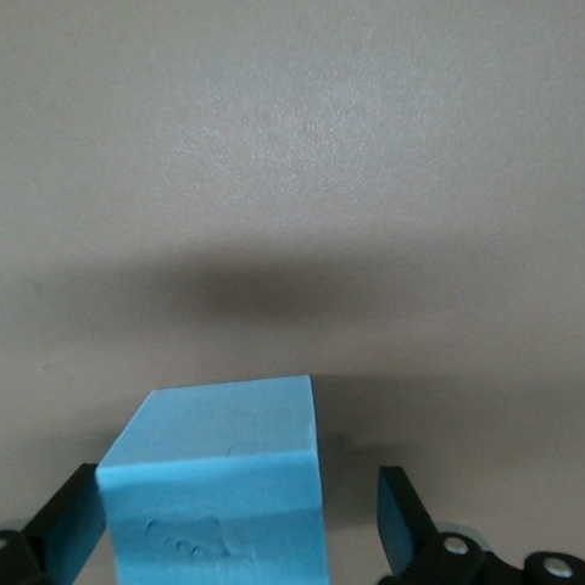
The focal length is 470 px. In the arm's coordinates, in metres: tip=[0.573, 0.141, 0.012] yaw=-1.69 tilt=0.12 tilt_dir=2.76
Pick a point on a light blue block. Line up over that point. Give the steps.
Light blue block: pixel (209, 480)
Going straight down, the gripper lands at: (243, 476)
Gap right in the picture: about -0.005 m
Gap up in the picture: about 0.022 m
Picture right, in the arm's axes = (cos(yaw), sin(yaw)) = (cos(-1.69), sin(-1.69)) = (-0.119, -0.993)
Picture up, in the arm's axes = (-sin(yaw), cos(yaw)) = (0.993, -0.119)
Move = gap right * picture right + gap up * picture up = -0.005 * (-0.119, -0.993) + 0.022 * (0.993, -0.119) = (0.022, 0.002) m
Target = tip + move = (0.573, 0.141) + (0.022, 0.002) = (0.595, 0.143) m
Distance to move = sqrt(0.022^2 + 0.002^2) = 0.022 m
Lined up before moving (within 0.02 m)? 0.022 >= 0.02, so no
